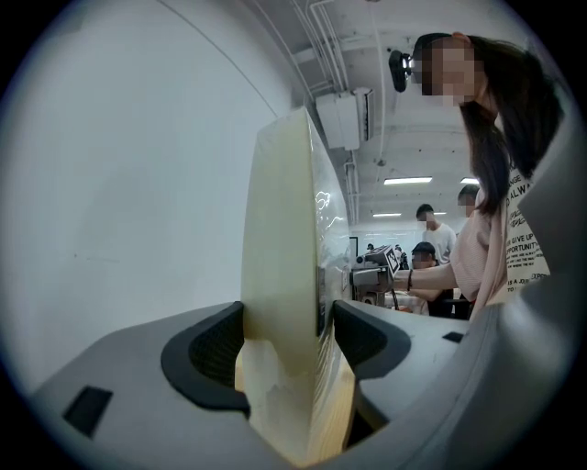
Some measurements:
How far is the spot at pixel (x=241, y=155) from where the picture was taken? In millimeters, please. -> Approximately 627 millimeters.
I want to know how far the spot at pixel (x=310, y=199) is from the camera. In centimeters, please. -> Approximately 8.6 centimeters.
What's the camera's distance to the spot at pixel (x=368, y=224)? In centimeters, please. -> Approximately 549.1 centimeters.
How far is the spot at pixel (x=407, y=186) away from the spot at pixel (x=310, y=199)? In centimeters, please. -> Approximately 571.9 centimeters.
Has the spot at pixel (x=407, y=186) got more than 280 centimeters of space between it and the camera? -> Yes.
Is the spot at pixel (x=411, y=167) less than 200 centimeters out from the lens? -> No.
